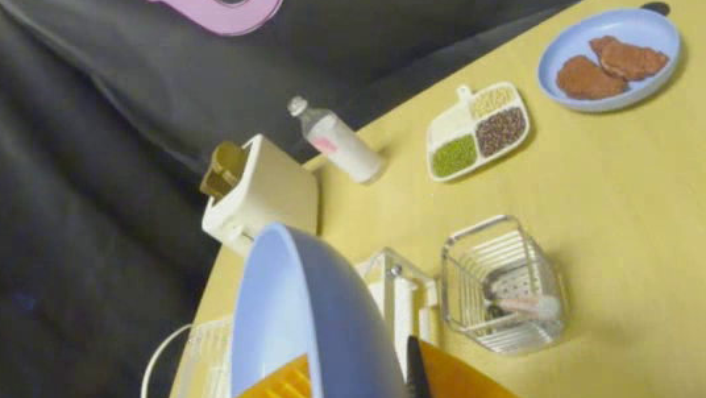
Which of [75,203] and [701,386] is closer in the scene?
[701,386]

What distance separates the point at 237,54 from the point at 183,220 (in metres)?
0.489

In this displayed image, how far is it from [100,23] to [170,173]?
0.501 m

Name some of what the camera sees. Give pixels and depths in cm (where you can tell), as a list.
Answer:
- tipped bottle (340, 140): 65.4 cm
- white divided tray (478, 131): 56.2 cm
- wire basket (505, 285)
- white dish rack (402, 293)
- cream box-shaped appliance (258, 195): 64.0 cm

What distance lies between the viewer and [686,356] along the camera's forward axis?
0.231m

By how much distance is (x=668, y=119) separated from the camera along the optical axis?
0.366 meters

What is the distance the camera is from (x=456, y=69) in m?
0.901

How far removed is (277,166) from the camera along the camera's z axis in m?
0.718

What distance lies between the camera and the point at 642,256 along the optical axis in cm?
31.3

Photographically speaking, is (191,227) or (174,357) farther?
(191,227)

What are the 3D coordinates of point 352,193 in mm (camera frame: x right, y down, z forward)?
(-1, -11, 719)

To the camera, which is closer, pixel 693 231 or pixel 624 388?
pixel 624 388

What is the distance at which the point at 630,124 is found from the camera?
401 millimetres

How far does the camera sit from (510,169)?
1.625 ft

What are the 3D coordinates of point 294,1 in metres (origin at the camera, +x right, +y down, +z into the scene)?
(-0.131, -0.476, 0.823)

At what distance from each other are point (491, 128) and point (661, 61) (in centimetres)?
24.9

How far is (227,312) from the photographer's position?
2.462 ft

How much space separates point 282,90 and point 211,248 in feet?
1.608
